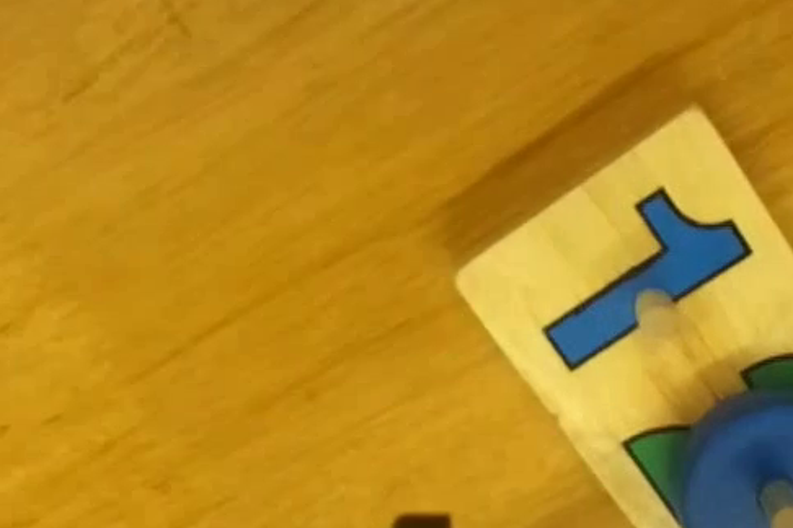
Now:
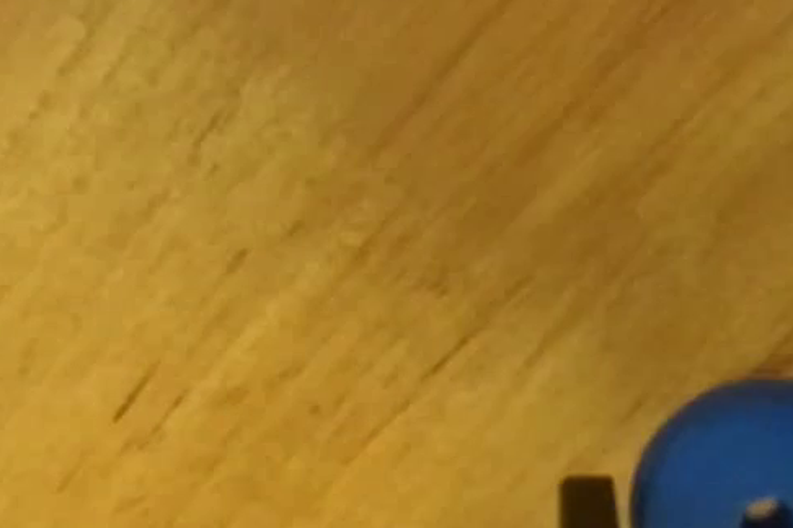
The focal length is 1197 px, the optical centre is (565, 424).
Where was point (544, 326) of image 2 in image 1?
out of view
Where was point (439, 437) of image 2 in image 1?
out of view
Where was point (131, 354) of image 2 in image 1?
out of view
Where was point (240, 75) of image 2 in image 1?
[35, 300]
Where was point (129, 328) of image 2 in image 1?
out of view
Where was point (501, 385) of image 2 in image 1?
out of view
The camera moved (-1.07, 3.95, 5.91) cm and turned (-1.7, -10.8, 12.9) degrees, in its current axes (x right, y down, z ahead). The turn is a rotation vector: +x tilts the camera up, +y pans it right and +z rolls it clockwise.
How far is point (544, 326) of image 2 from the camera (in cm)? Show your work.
In image 1: out of view, so can't triangulate
Depth ~ 19.1 cm
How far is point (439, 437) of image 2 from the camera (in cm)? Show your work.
In image 1: out of view, so can't triangulate
Depth ~ 20.0 cm
